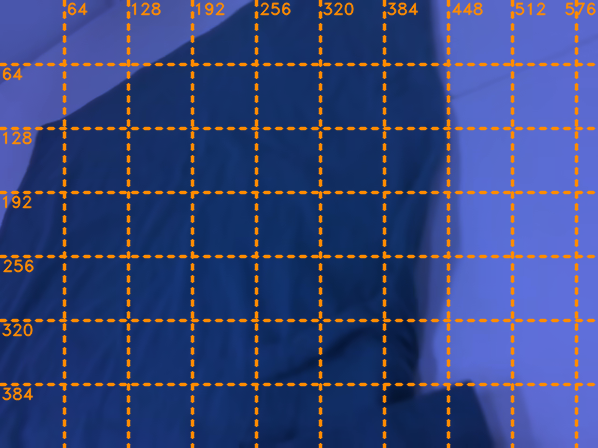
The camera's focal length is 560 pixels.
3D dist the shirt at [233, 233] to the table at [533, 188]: 19.4 cm.
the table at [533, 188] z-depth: 28.5 cm.
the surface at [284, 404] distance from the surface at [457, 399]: 8.6 cm.
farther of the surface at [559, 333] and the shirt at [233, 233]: The shirt at [233, 233].
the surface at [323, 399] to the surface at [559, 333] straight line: 10.8 cm.
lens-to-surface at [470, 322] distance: 26.2 cm.
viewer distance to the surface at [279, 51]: 50.9 cm.
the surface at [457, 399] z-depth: 23.7 cm.
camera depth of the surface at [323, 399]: 26.6 cm.
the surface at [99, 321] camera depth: 41.5 cm.
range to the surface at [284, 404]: 27.8 cm.
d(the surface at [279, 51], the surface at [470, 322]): 33.3 cm.
